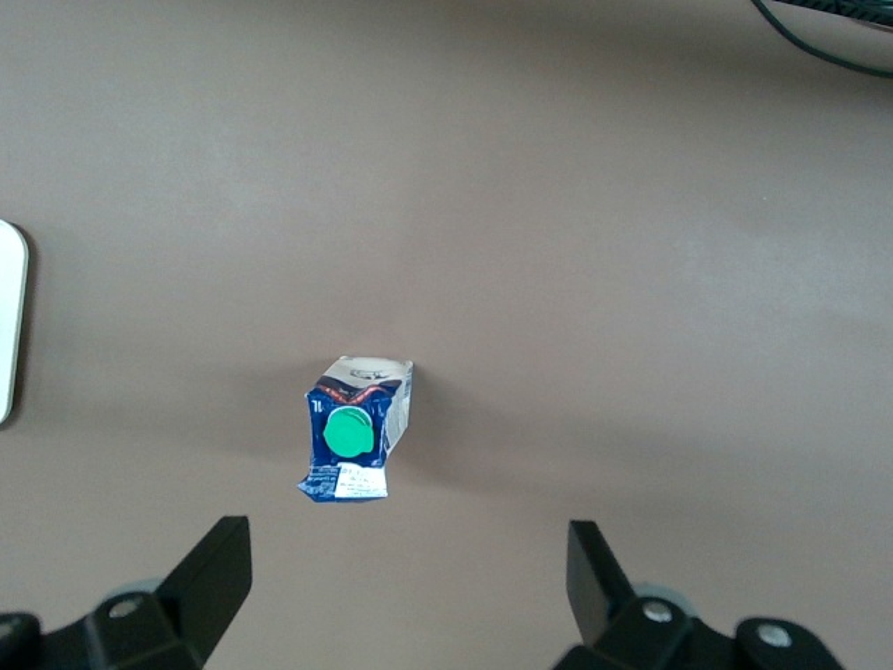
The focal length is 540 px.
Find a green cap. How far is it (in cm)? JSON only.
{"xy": [349, 433], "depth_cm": 36.7}
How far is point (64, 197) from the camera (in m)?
0.54
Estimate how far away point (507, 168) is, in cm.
53.8
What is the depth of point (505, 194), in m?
0.54
